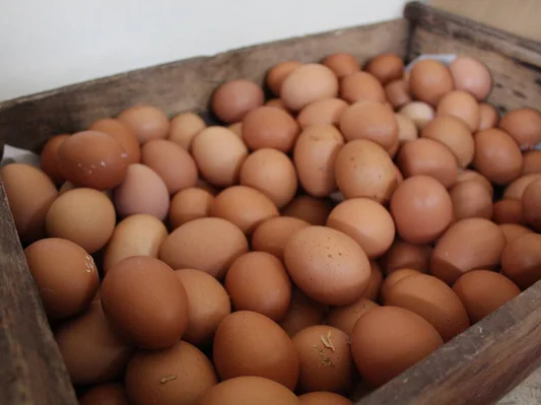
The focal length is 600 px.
The real-world width of the brown egg seen at (138, 305) is close to 0.044 m.
The light brown egg seen at (391, 343) is approximately 0.046 m in width.
Measured from the camera, the brown egg seen at (138, 305) is 0.322 m away.
